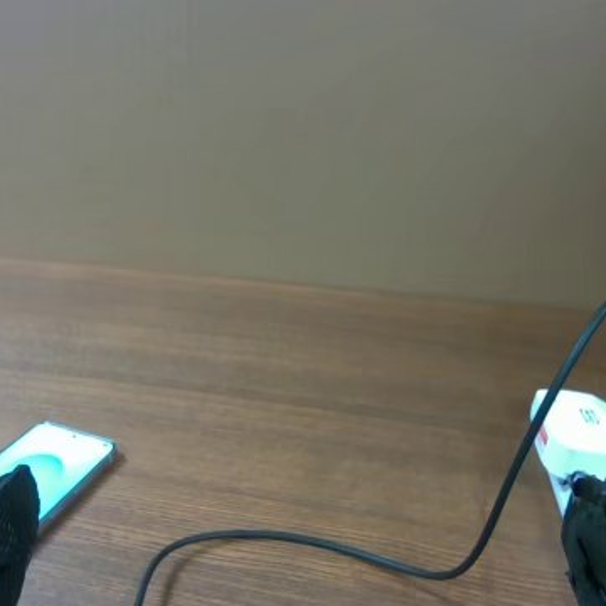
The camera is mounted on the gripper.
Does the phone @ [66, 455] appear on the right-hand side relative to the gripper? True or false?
False
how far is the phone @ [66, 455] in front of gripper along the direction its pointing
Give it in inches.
The phone @ [66, 455]: 8.3 in.
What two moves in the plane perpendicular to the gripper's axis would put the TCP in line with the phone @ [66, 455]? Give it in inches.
Shift 6.2 in left and 6.7 in down.
